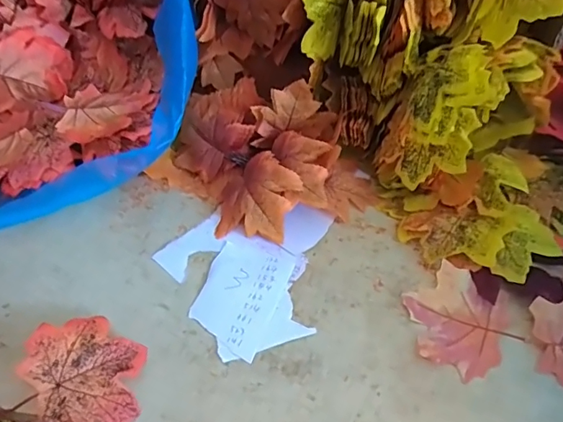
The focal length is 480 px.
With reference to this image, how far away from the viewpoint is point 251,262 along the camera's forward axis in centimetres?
41.8

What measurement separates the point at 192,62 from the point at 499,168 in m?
0.306

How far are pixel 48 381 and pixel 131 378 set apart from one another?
54mm

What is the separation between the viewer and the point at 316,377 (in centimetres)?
35.1

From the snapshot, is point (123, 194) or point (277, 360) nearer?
point (277, 360)

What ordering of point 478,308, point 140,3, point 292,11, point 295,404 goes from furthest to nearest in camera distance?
point 140,3 → point 292,11 → point 478,308 → point 295,404

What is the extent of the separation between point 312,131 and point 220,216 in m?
0.131

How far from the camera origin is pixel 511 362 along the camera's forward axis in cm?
35.7

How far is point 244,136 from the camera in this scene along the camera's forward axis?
467 millimetres

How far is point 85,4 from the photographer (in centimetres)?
55.1

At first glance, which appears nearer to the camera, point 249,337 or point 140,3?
point 249,337

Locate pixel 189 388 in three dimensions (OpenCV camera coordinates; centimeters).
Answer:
(-6.7, 12.8, 34.4)

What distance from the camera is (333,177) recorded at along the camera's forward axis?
483 mm

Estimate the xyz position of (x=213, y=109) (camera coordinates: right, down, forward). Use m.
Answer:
(-0.067, -0.101, 0.475)

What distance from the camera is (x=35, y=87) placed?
53.2cm

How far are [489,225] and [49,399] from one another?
14.73 inches

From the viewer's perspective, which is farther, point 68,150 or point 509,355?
point 68,150

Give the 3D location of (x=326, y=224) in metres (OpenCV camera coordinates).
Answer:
(0.043, 0.013, 0.450)

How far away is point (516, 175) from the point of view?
0.428 m

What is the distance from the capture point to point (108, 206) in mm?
461

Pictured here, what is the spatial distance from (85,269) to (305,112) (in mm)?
250

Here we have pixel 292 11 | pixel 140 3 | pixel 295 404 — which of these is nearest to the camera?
pixel 295 404

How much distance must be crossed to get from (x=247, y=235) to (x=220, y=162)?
0.090 m
